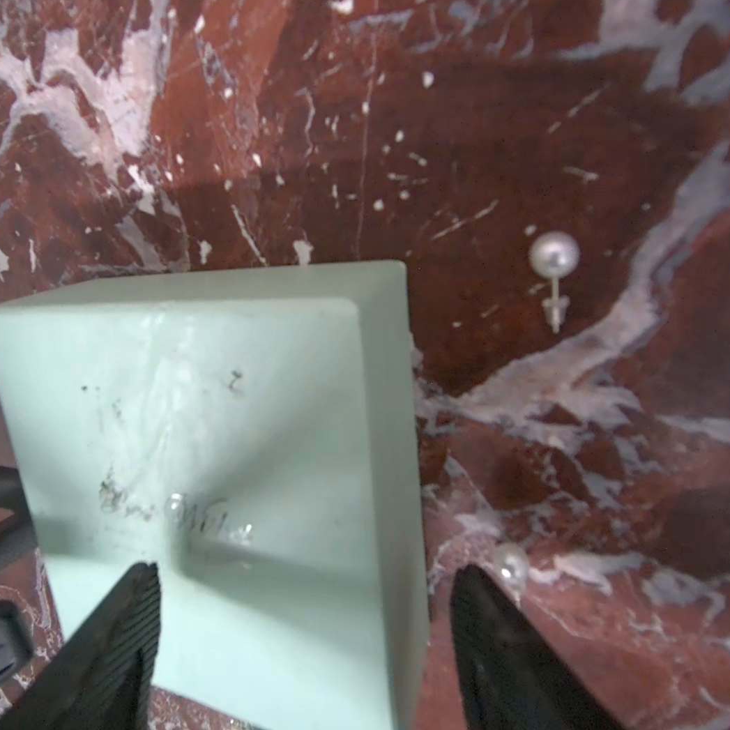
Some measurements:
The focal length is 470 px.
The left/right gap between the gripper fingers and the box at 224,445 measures 1.5 centimetres left.
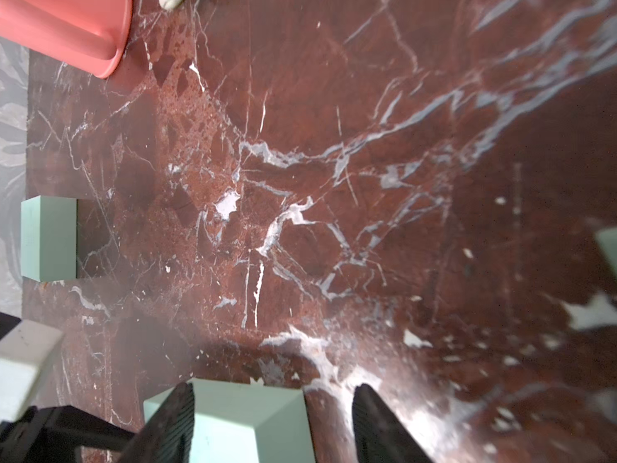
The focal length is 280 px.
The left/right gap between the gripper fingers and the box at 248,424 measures 1.0 centimetres left.
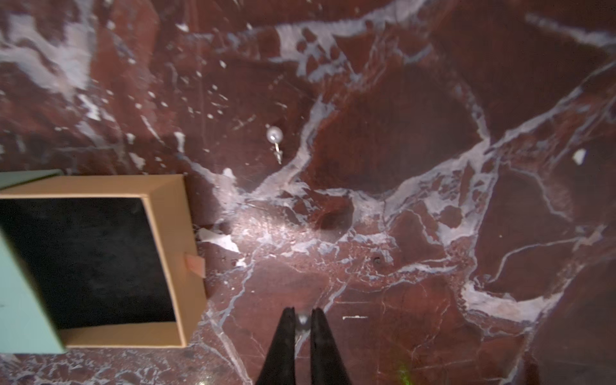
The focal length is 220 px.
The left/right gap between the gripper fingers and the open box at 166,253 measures 6.7 centimetres left.
